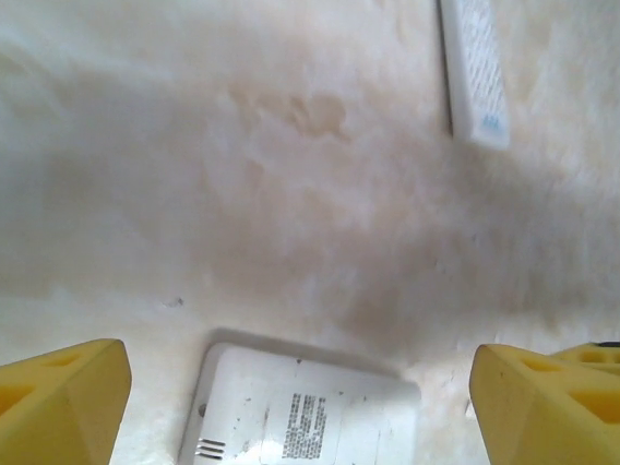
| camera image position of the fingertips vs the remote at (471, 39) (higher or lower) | Lower. |
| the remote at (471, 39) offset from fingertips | Right 12.4 centimeters, up 4.5 centimeters, forward 26.6 centimeters. |
